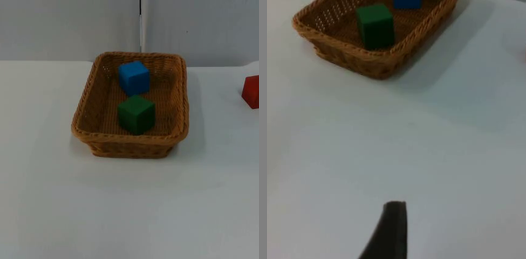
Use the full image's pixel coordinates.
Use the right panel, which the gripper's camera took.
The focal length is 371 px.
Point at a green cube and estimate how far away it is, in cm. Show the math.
Location: (375, 26)
Edge pixels: (359, 29), (392, 24)
Size in pixels = sqrt((392 - 359)^2 + (29 - 24)^2) = 33 px
Physical size ≈ 5.3 cm
Distance from the camera = focal length * physical size / size in pixels = 371 * 5.3 / 33 = 59.6 cm
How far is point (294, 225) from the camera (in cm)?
42.1
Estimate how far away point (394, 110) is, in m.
0.534
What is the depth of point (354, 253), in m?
0.398
